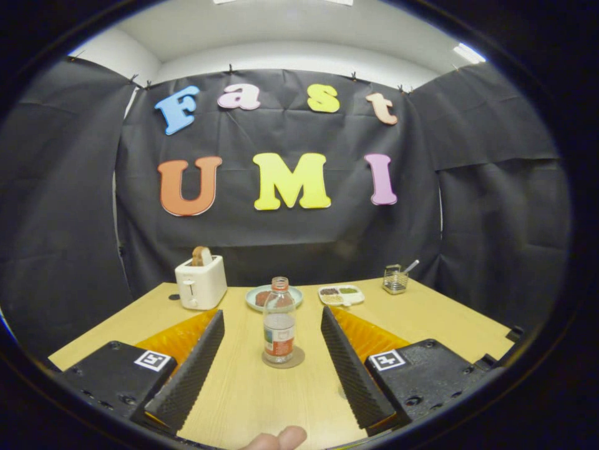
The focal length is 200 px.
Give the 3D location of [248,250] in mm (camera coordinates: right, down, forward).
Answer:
(-203, 119, 798)

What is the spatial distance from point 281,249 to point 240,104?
78.6 centimetres

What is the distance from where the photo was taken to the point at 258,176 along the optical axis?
80.8cm

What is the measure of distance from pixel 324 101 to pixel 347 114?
0.438 ft

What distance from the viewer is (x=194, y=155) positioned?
2.543ft

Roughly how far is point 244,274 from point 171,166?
649mm

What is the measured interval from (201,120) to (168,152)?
23.3 centimetres

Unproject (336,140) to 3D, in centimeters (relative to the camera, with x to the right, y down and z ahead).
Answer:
(17.5, -43.0, 83.7)

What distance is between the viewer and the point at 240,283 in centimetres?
79.8

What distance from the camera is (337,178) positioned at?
838 millimetres

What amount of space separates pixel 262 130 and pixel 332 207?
0.487 metres

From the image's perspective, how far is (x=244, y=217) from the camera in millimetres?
802

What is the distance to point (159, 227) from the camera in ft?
2.472

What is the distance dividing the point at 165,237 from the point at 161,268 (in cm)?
17.7

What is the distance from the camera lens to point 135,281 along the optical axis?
0.739m

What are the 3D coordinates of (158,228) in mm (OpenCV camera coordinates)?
(-619, 11, 753)

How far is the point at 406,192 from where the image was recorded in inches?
34.36

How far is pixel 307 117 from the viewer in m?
0.810
